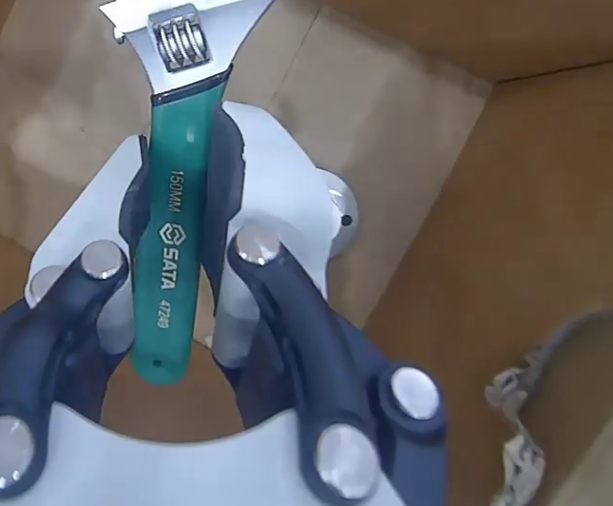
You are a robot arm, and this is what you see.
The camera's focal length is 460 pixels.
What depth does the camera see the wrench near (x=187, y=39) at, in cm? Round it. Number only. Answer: 10
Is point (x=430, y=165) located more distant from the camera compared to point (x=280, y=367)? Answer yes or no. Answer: yes
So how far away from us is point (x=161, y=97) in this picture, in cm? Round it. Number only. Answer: 11
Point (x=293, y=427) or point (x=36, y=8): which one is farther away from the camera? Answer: point (x=36, y=8)
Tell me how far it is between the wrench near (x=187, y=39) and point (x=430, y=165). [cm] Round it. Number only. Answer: 22
